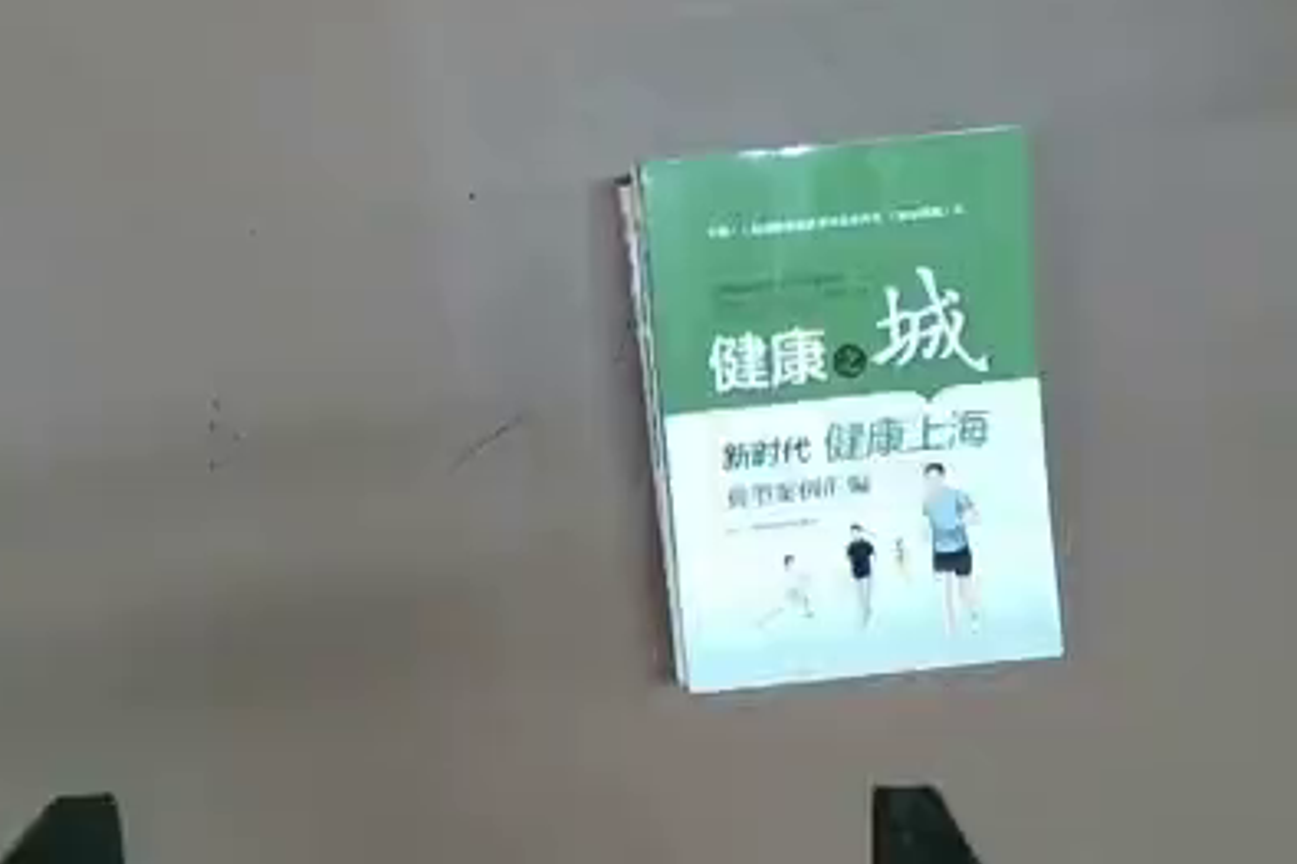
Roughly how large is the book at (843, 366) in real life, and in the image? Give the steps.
Real size ≈ 23.9 cm
Edges: (821, 144), (874, 674)
Size in pixels = √((874 − 821)² + (674 − 144)²) = 533 px
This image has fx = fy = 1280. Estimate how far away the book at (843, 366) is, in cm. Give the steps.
Depth = focal length × real size / size in pixels = 1280 × 23.9 / 533 = 57.4 cm
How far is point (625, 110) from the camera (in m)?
0.597
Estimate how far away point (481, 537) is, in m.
0.604
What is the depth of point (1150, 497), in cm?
62.0
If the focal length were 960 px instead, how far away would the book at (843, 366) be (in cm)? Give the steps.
Depth = focal length × real size / size in pixels = 960 × 23.9 / 533 = 43.0 cm
